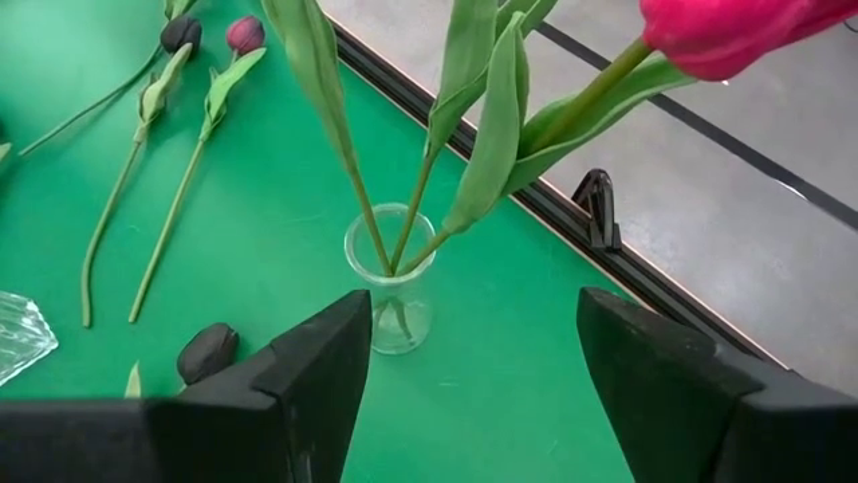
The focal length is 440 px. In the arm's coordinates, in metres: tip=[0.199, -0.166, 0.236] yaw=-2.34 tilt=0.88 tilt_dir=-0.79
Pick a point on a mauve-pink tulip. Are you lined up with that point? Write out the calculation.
Mauve-pink tulip: at (713, 35)
Spot straight below the gripper: (430, 429)
Gap right in the picture ≈ 0.044 m
Gap up in the picture ≈ 0.039 m
Picture right, in the arm's axes = (cos(yaw), sin(yaw)) = (cos(-2.34), sin(-2.34)) = (-0.696, -0.718)
Picture up, in the arm's axes = (-sin(yaw), cos(yaw)) = (0.718, -0.696)
Move = gap right · picture right + gap up · picture up = 0.044 · (-0.696, -0.718) + 0.039 · (0.718, -0.696) = (-0.003, -0.059) m
Target = tip + move = (0.199, -0.166) + (-0.003, -0.059) = (0.196, -0.225) m
Distance to move = √((-0.003)² + (-0.059)²) = 0.059 m
Lined up (within 0.02 m)? 0.059 ≥ 0.02, so no
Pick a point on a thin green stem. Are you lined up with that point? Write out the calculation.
Thin green stem: at (638, 51)
Spot straight below the gripper: (430, 429)
Gap right in the picture ≈ 0.036 m
Gap up in the picture ≈ 0.048 m
Picture right, in the arm's axes = (cos(yaw), sin(yaw)) = (cos(-2.34), sin(-2.34)) = (-0.696, -0.718)
Picture up, in the arm's axes = (-sin(yaw), cos(yaw)) = (0.718, -0.696)
Move = gap right · picture right + gap up · picture up = 0.036 · (-0.696, -0.718) + 0.048 · (0.718, -0.696) = (0.009, -0.059) m
Target = tip + move = (0.199, -0.166) + (0.009, -0.059) = (0.208, -0.225) m
Distance to move = √(0.009² + (-0.059)²) = 0.060 m
Lined up (within 0.02 m)? 0.060 ≥ 0.02, so no
